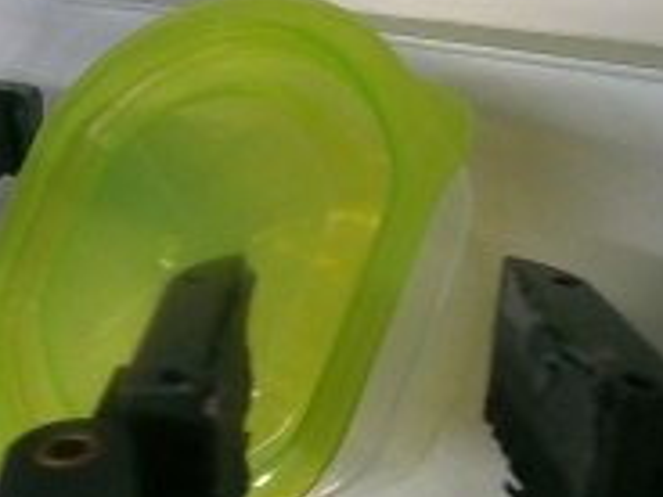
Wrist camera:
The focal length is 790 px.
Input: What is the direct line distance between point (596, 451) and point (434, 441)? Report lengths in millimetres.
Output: 91 mm
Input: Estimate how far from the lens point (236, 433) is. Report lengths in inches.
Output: 3.2 in
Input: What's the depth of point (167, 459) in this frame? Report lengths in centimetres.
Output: 7.3 cm
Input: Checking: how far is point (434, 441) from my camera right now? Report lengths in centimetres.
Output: 16.4 cm
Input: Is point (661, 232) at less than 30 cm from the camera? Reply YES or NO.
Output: YES
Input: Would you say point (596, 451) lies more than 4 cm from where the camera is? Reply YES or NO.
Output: YES
